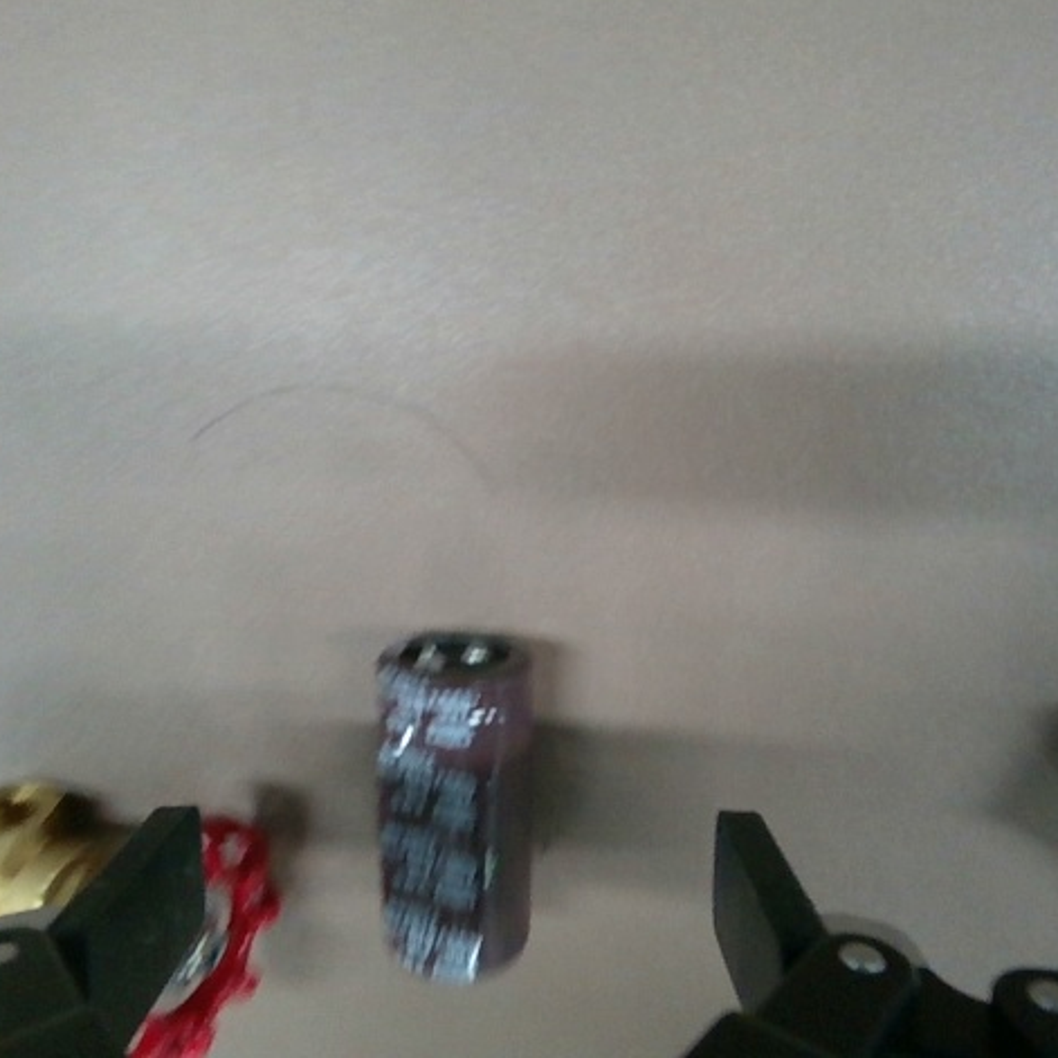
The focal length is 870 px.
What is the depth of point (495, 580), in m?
0.18
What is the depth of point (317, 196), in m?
0.17
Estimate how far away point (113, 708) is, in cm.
19.7
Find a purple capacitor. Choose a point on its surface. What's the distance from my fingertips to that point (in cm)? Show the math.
Where the fingertips would meet: pixel (457, 857), depth ≈ 16.4 cm
Purple capacitor: pixel (454, 803), depth ≈ 15.8 cm
Forward = object depth - fingertip depth = 15.8 - 16.4 = -0.6 cm
Right of the fingertips ≈ 0.0 cm
Down from the fingertips ≈ -1.2 cm
Total distance = √(forward² + right² + down²) = √((-0.6)² + 0.0² + (-1.2)²) = 1.3 cm
